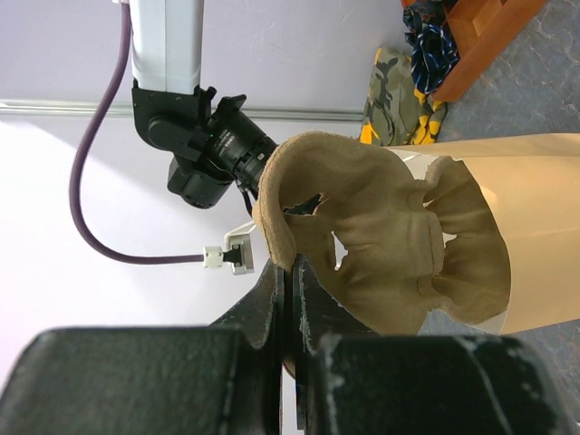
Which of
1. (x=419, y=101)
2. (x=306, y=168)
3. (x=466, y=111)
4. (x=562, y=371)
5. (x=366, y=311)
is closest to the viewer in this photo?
(x=306, y=168)

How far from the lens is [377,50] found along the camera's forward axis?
82.7 centimetres

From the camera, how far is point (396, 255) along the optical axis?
0.18 m

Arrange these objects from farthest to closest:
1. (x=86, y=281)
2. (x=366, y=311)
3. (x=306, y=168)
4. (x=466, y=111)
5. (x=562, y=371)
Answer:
(x=86, y=281) > (x=466, y=111) > (x=562, y=371) > (x=366, y=311) > (x=306, y=168)

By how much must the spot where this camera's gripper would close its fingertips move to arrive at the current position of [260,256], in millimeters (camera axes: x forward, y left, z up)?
(696, 81, -72)

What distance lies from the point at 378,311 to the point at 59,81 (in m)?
0.92

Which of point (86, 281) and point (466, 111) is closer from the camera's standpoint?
point (466, 111)

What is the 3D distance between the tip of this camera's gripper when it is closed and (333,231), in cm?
4.1

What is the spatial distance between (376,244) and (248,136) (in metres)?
0.23

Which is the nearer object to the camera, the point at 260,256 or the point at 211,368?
the point at 211,368

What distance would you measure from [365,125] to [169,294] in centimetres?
60.8

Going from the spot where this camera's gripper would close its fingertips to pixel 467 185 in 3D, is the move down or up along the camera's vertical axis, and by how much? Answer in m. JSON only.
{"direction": "up", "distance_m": 0.038}

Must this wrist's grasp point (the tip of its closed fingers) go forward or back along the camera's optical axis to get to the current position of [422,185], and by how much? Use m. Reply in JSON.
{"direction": "forward", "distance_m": 0.037}

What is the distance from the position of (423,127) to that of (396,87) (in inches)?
4.78

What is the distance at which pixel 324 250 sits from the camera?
0.17 m

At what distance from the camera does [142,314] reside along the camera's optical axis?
741 millimetres

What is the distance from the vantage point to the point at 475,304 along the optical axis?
192 millimetres

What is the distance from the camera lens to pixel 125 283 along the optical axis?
0.76m

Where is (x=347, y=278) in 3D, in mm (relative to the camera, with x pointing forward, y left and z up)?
(179, -26, -30)

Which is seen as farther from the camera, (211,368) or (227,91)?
(227,91)

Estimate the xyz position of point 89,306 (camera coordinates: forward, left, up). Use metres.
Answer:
(0.727, 0.425, -0.181)

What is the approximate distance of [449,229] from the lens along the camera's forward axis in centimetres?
20.2

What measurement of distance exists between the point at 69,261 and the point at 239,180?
57.3 cm

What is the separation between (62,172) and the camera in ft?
2.67

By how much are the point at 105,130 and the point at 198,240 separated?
1.194 ft

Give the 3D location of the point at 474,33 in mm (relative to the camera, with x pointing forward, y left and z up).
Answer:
(551, -281, 291)

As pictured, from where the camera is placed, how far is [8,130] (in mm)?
819
